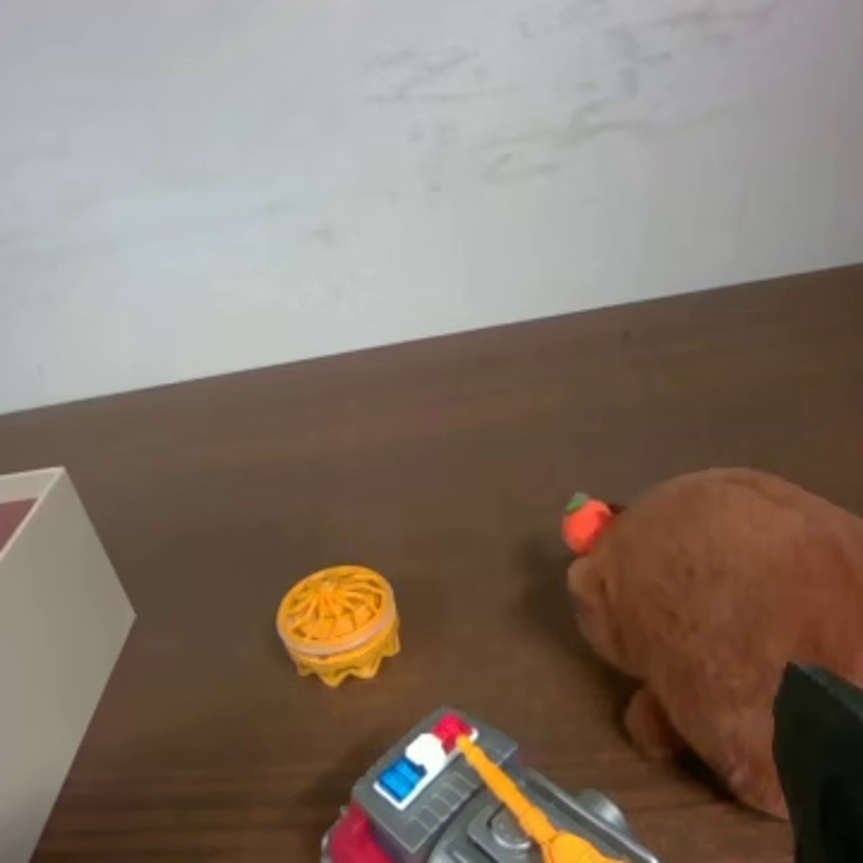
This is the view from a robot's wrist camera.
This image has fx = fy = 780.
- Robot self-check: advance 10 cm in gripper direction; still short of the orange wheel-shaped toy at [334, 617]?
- Yes
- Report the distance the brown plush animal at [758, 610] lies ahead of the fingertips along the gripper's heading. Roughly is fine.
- 0.11 m
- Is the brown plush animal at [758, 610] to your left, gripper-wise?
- No
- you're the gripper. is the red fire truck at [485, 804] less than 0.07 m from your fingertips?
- No
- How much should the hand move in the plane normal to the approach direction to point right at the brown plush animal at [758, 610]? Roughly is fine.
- Right: 0.12 m / down: 0.07 m
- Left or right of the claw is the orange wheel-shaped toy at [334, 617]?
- Left
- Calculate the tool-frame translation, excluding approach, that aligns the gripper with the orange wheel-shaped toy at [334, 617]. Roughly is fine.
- Left: 0.01 m / down: 0.14 m
